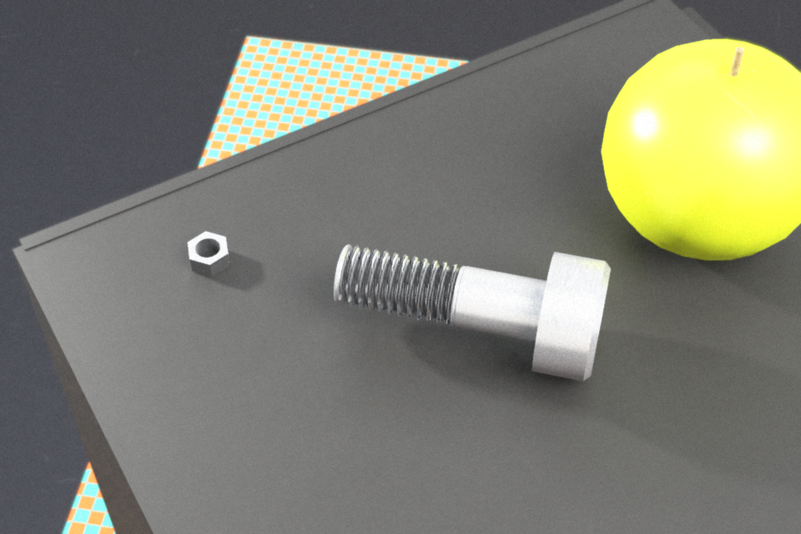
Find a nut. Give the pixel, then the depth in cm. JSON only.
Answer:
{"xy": [206, 245], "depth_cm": 45.5}

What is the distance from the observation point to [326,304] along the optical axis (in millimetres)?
443

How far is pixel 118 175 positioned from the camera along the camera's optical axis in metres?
1.756

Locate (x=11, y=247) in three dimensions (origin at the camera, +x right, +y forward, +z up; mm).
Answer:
(-491, 1679, 25)

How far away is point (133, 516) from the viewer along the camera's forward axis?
0.446 metres

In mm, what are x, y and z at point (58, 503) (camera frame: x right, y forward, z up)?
(-372, 1449, -257)

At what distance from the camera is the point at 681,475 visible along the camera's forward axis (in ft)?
1.317

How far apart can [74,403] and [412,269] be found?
0.153m

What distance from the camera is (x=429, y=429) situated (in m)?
0.412

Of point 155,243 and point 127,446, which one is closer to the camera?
point 127,446

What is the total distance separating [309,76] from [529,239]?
565mm

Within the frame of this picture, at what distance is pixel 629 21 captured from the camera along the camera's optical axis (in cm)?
53.2

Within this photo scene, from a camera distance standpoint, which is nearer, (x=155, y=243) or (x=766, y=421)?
(x=766, y=421)

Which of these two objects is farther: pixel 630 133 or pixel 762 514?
pixel 630 133

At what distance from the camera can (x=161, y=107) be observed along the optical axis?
1.836m

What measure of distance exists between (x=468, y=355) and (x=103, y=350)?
118 mm

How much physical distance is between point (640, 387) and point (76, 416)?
0.738 ft

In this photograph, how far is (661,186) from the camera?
0.415m
